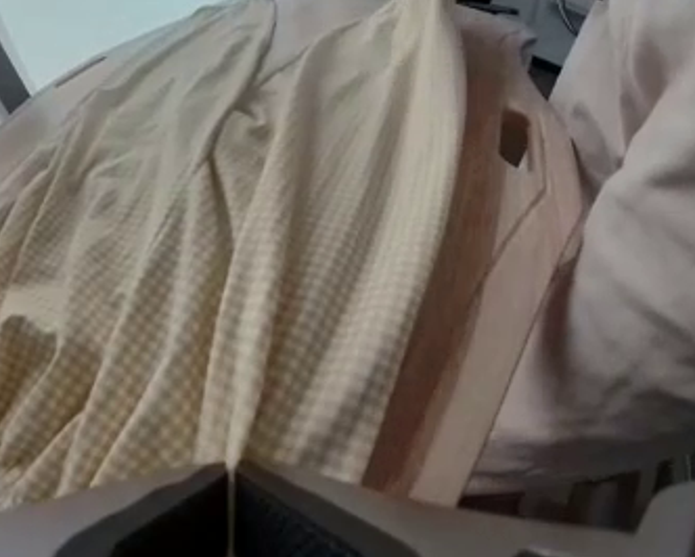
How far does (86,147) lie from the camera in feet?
0.724

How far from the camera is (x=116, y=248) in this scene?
15.7 centimetres

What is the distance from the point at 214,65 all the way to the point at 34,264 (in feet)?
1.006

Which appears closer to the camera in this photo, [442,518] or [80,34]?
[442,518]

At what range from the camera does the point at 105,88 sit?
0.974ft

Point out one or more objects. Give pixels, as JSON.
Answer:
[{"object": "cloth", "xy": [243, 239]}]

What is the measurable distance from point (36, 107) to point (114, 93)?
0.653 ft

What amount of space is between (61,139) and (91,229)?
0.588ft

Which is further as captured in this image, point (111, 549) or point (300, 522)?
point (300, 522)

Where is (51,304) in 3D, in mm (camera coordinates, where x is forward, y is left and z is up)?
(124, 165, -12)

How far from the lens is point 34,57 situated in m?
0.472

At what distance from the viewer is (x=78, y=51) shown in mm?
588

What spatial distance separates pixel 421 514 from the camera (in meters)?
0.073

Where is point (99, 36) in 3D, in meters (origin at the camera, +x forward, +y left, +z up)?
(0.630, 0.659, 0.779)

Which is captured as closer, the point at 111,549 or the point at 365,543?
the point at 111,549

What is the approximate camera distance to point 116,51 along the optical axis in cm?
44.4

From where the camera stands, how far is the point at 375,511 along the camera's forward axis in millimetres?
75

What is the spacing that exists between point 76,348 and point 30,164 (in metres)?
0.257
